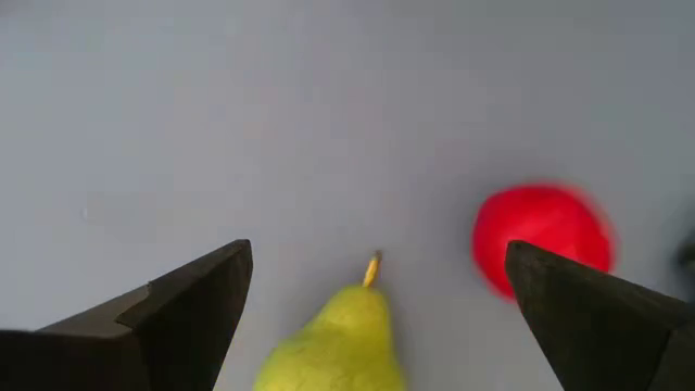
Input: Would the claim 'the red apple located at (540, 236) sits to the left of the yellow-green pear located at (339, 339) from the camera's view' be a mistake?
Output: yes
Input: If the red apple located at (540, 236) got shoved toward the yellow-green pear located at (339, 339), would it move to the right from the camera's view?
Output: no
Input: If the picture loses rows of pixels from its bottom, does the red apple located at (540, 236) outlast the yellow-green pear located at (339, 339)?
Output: yes
